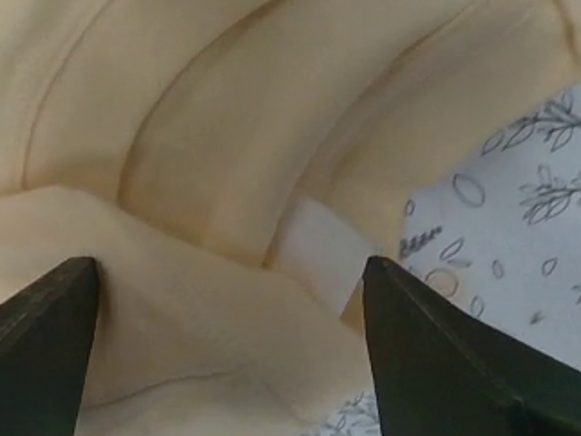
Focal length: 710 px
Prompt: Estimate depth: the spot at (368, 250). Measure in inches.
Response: 6.8

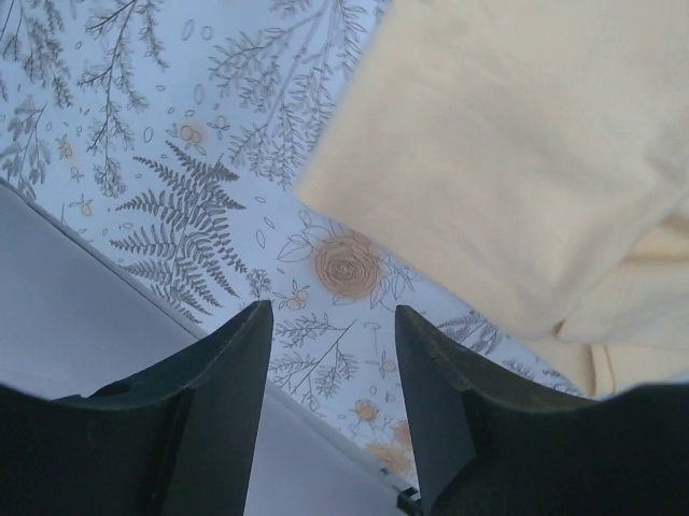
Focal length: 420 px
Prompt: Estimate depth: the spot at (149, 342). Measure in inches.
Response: 13.1

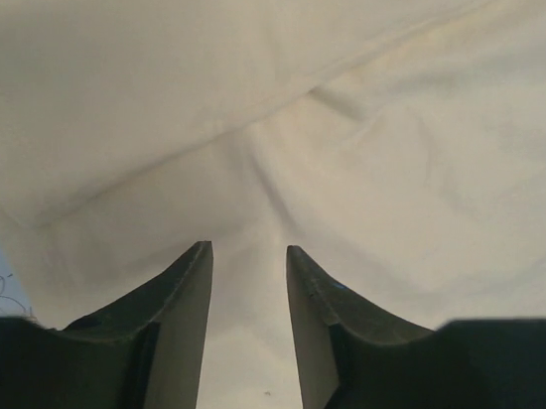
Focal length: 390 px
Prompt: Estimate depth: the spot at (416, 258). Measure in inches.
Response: 8.0

